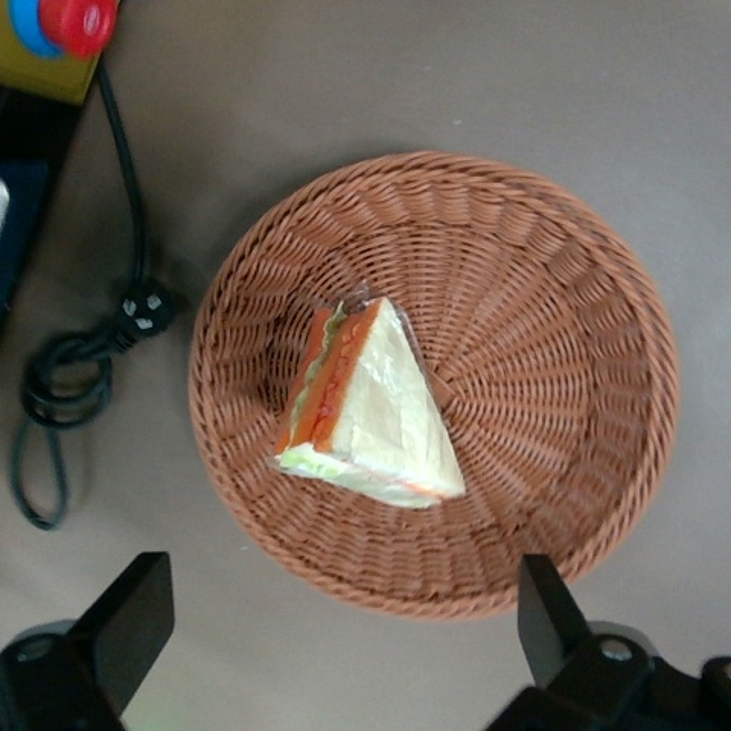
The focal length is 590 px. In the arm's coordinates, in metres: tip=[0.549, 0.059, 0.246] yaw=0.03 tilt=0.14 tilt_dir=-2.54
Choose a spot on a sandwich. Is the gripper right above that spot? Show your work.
Sandwich: pixel (364, 430)
Spot straight below the gripper: (409, 385)
Error right in the picture ~ -0.018 m
Error up in the picture ~ -0.009 m
Picture right, in the arm's axes = (cos(yaw), sin(yaw)) = (cos(0.03), sin(0.03)) = (1.000, 0.030)
Picture up, in the arm's axes = (-sin(yaw), cos(yaw)) = (-0.030, 1.000)
Move = error right * picture right + error up * picture up = -0.018 * (1.000, 0.030) + (-0.009) * (-0.030, 1.000) = (-0.018, -0.010) m
New position = tip + move = (0.549, 0.059) + (-0.018, -0.010) = (0.531, 0.049) m
Length of the move = sqrt((-0.018)**2 + (-0.010)**2) = 0.021 m
Lined up (within 0.02 m)? 0.021 >= 0.02, so no
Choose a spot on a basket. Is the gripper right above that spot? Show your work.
Basket: pixel (533, 308)
Spot straight below the gripper: (409, 385)
Error right in the picture ~ 0.075 m
Error up in the picture ~ 0.040 m
Picture right, in the arm's axes = (cos(yaw), sin(yaw)) = (cos(0.03), sin(0.03)) = (1.000, 0.030)
Picture up, in the arm's axes = (-sin(yaw), cos(yaw)) = (-0.030, 1.000)
Move = error right * picture right + error up * picture up = 0.075 * (1.000, 0.030) + 0.040 * (-0.030, 1.000) = (0.074, 0.042) m
New position = tip + move = (0.549, 0.059) + (0.074, 0.042) = (0.623, 0.101) m
Length of the move = sqrt(0.074**2 + 0.042**2) = 0.085 m
Lined up (within 0.02 m)? 0.085 >= 0.02, so no
